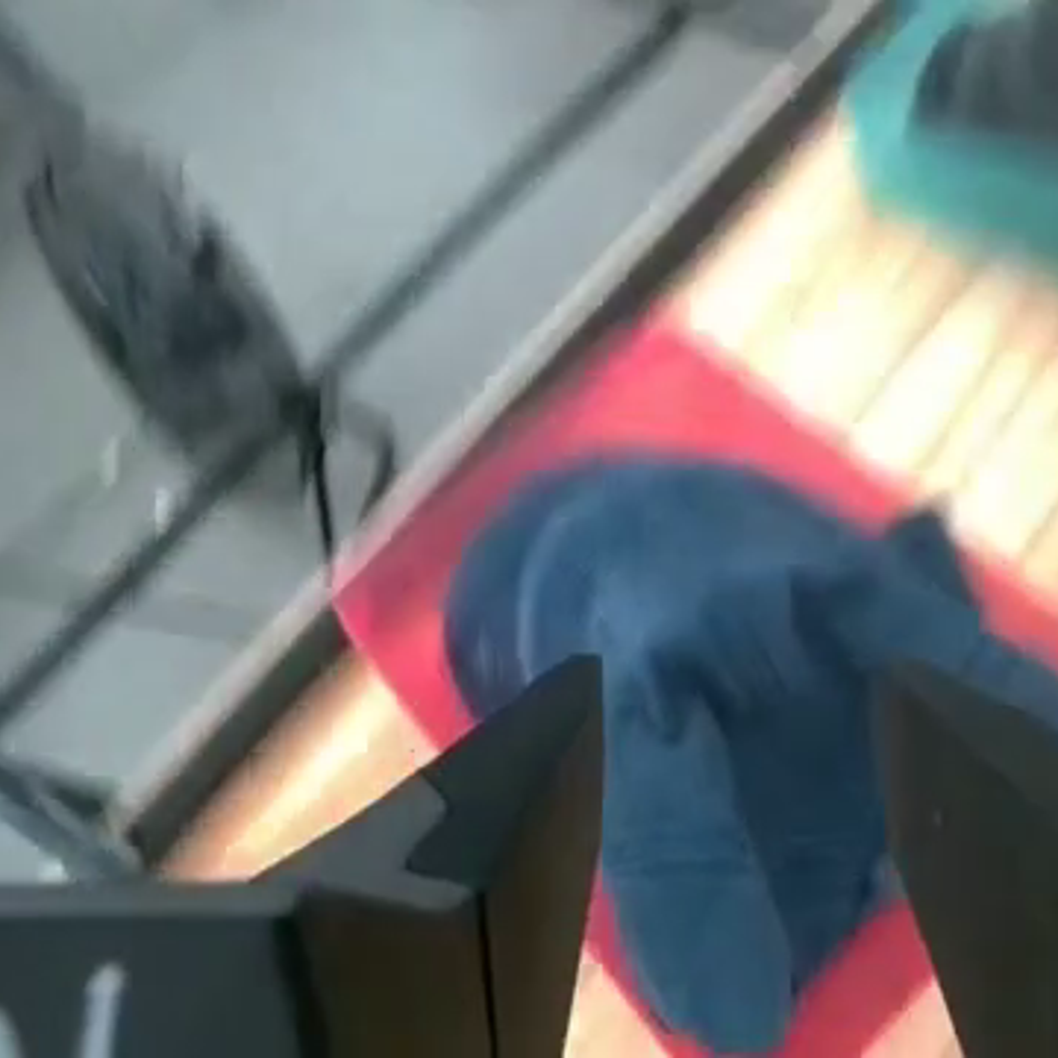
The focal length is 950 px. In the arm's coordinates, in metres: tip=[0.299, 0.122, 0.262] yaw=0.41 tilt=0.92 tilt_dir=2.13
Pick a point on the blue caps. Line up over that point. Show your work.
Blue caps: at (709, 648)
Where the gripper would land: (825, 951)
Offset right in the image: about -0.024 m
Offset up in the image: about 0.079 m
Image right, in the arm's axes = (cos(yaw), sin(yaw)) = (cos(0.41), sin(0.41)) = (0.917, 0.399)
Image up, in the arm's axes = (-sin(yaw), cos(yaw)) = (-0.399, 0.917)
Move = offset right * image right + offset up * image up = -0.024 * (0.917, 0.399) + 0.079 * (-0.399, 0.917) = (-0.054, 0.063) m
New position = tip + move = (0.299, 0.122) + (-0.054, 0.063) = (0.245, 0.185) m
Length of the move = sqrt((-0.054)^2 + 0.063^2) = 0.083 m
Lined up already (within 0.02 m)? 0.083 >= 0.02, so no
